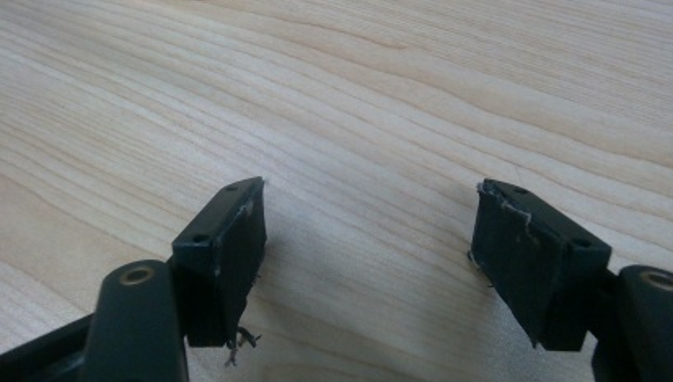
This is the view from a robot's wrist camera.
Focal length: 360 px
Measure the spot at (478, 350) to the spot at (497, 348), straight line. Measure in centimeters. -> approximately 0.5 cm
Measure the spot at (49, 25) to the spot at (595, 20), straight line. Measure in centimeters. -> approximately 24.3 cm
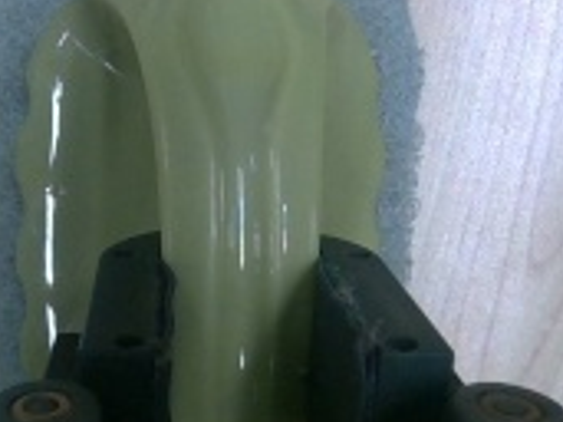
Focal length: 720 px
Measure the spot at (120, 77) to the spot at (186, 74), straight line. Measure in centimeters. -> approximately 1.7 cm
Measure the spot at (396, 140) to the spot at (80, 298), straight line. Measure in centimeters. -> approximately 6.6 cm
